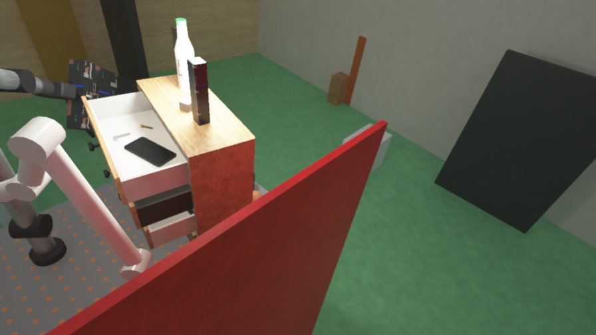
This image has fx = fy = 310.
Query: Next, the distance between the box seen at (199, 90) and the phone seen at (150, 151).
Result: 27.1cm.
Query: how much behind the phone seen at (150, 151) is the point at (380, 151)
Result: 188.4cm.
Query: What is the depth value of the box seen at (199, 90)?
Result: 88.4cm.
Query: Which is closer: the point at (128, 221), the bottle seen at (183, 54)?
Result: The bottle seen at (183, 54).
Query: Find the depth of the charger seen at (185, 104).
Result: 98.3cm.
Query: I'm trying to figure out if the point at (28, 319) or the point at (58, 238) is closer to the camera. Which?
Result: The point at (28, 319).
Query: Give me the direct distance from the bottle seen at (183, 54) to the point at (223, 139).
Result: 33.9cm.
